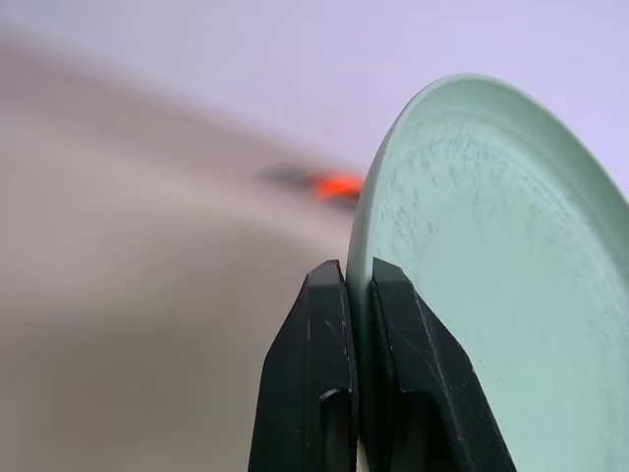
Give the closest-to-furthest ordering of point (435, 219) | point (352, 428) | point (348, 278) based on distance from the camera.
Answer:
1. point (352, 428)
2. point (348, 278)
3. point (435, 219)

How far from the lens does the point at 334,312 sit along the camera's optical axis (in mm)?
72

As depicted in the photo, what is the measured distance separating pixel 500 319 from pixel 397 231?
0.185 feet

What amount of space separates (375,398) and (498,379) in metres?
0.083

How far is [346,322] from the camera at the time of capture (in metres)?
0.071

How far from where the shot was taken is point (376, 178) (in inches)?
3.91

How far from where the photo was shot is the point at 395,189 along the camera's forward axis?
12.8 cm

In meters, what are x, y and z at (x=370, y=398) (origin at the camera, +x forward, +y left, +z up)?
(0.071, -0.010, -0.030)

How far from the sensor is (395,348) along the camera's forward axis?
0.066m

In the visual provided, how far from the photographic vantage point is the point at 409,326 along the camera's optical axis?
6.9 cm

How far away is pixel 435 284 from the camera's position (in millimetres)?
128

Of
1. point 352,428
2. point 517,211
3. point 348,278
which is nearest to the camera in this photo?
point 352,428

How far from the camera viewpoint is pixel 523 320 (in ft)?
0.499

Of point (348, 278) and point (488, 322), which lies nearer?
point (348, 278)

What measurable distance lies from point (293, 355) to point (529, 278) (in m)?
0.137

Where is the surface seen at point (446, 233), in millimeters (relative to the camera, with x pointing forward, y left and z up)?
(138, -47, 1)

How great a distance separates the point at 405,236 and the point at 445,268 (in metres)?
0.020

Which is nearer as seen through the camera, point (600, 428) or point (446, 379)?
point (446, 379)

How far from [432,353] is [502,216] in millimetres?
120

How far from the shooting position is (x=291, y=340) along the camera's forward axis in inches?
2.72

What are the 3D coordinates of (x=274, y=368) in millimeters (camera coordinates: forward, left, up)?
(66, 7, -22)

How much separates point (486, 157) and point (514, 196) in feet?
0.081

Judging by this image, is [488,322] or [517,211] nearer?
[488,322]
